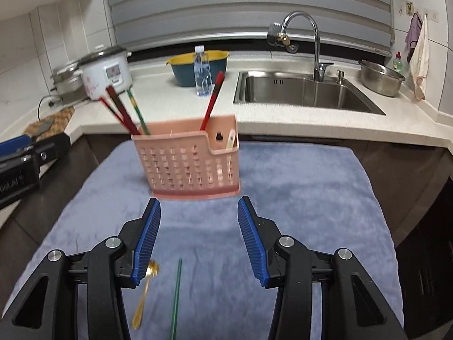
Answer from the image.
width of the pink utensil caddy? -> 0.178 metres.
Give me the range from the camera to the pink utensil caddy. -> 0.358 metres.
I'd like the distance from the camera to the green chopstick. -> 0.229 metres.
